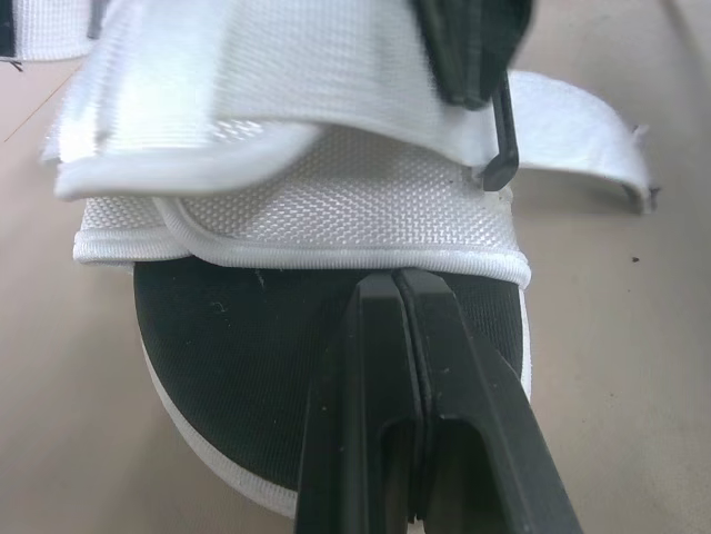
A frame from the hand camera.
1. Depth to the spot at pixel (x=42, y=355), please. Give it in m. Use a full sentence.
From the viewpoint of this photo, the spot at pixel (x=42, y=355) is 0.127 meters away.
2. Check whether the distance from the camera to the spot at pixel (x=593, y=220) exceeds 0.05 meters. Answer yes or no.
Yes.
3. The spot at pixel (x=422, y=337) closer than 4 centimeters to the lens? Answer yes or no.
No.
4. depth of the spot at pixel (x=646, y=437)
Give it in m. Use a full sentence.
Seen from the camera, the spot at pixel (x=646, y=437) lies at a depth of 0.090 meters.
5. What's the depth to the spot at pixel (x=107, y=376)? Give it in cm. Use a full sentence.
Measured from the camera, the spot at pixel (x=107, y=376) is 11.8 centimeters away.
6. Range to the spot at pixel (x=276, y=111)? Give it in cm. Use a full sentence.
The depth of the spot at pixel (x=276, y=111) is 6.7 centimeters.
